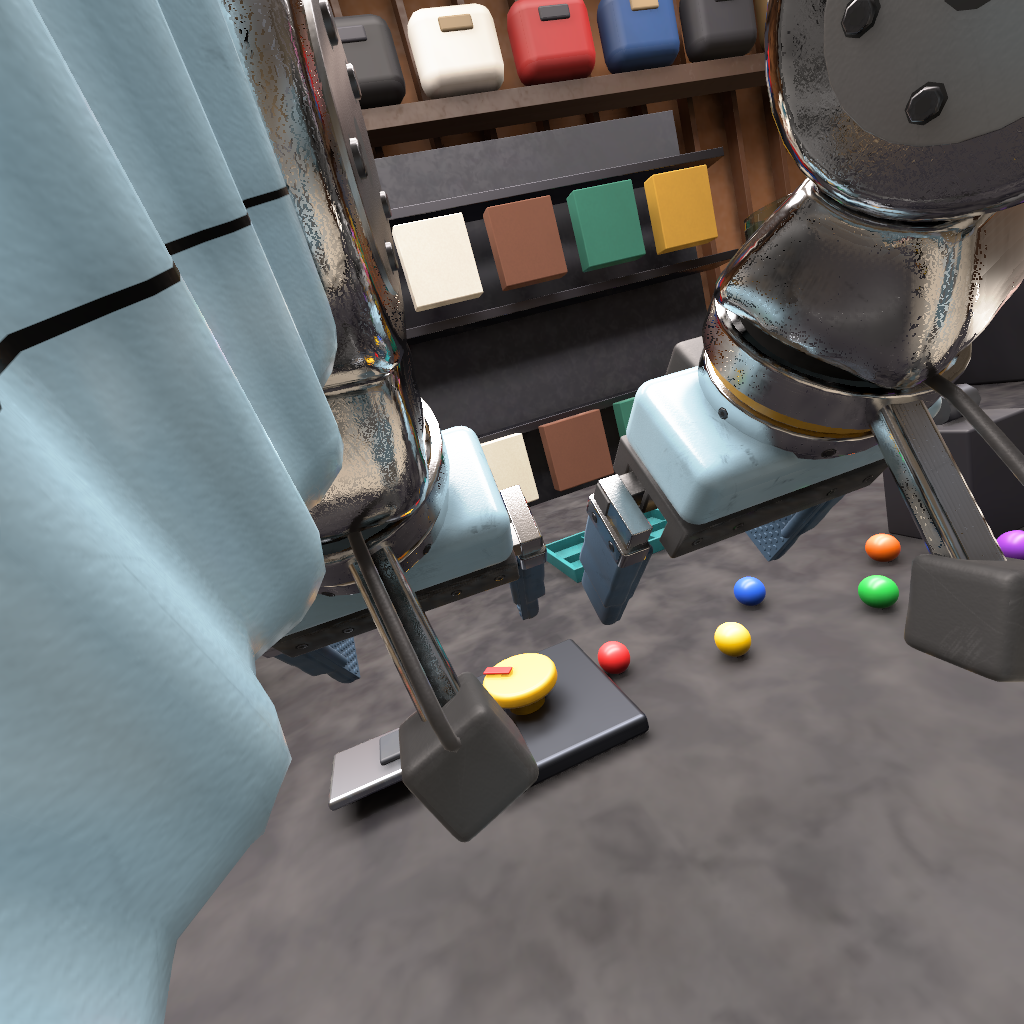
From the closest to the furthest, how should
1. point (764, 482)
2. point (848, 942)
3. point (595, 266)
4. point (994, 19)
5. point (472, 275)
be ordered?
point (994, 19) < point (764, 482) < point (848, 942) < point (472, 275) < point (595, 266)

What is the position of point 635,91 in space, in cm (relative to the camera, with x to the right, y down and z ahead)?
(52.2, -177.9, 206.7)

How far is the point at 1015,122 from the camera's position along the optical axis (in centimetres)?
7.6

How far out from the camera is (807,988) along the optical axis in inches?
7.09

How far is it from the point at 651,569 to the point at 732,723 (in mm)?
265

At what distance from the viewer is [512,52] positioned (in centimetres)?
195.3

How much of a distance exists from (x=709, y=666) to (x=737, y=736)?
7.5cm

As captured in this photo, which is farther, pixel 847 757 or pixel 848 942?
pixel 847 757

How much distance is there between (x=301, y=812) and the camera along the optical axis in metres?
0.341

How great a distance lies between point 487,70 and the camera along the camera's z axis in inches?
73.12

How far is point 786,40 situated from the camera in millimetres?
91

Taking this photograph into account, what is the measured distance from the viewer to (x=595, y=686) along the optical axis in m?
0.363

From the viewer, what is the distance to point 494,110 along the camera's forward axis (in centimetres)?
192.1

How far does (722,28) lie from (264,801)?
3047 millimetres

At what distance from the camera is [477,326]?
68.44 inches

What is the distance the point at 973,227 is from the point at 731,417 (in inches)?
2.67

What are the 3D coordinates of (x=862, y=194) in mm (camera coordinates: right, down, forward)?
(68, -62, 95)

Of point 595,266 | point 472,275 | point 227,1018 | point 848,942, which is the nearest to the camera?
point 848,942

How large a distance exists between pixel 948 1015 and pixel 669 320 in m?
2.140

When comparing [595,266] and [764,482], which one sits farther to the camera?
[595,266]

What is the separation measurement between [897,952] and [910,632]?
0.512ft

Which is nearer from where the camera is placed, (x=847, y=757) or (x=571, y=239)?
(x=847, y=757)

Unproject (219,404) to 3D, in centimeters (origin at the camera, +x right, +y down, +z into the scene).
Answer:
(-1.8, -0.7, 3.0)
